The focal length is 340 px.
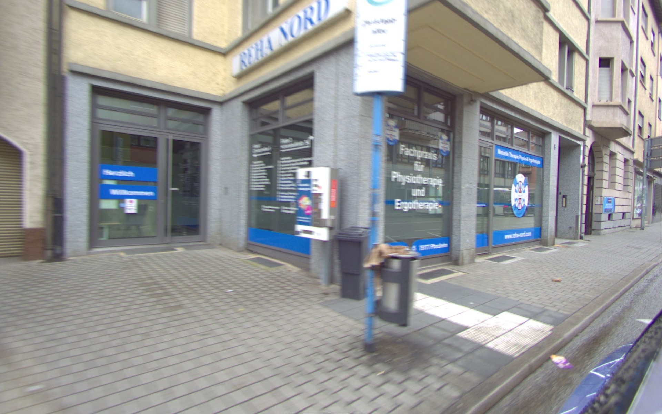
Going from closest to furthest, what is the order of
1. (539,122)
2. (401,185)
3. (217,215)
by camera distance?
(401,185) → (217,215) → (539,122)

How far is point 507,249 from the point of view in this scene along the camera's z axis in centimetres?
887

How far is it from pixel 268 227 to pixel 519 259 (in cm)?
575

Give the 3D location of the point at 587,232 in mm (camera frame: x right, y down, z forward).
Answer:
(9957, 1082, 13080)

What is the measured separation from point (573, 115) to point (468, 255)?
817 centimetres

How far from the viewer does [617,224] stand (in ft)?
54.0

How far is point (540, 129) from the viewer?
10.3 metres

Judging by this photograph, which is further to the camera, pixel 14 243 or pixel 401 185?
pixel 14 243

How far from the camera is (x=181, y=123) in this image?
332 inches

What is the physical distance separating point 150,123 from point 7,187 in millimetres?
2890

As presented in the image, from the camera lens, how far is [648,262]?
27.2ft

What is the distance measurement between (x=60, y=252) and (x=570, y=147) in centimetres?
1596

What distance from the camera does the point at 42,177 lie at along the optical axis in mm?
6580

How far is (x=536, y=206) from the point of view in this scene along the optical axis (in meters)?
10.7

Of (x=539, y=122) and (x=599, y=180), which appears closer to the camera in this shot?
(x=539, y=122)

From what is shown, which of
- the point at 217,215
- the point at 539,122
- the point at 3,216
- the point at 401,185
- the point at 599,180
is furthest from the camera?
the point at 599,180

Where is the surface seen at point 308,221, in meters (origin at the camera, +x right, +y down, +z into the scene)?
(-0.28, 0.27, 5.15)

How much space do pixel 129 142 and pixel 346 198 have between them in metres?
12.6

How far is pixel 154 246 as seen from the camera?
314 inches

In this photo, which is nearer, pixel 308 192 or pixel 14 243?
pixel 308 192

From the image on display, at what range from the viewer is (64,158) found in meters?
6.79

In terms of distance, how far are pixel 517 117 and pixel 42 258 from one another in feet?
36.6

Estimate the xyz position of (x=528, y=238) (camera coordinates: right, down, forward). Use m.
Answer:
(5.72, 0.98, 9.72)
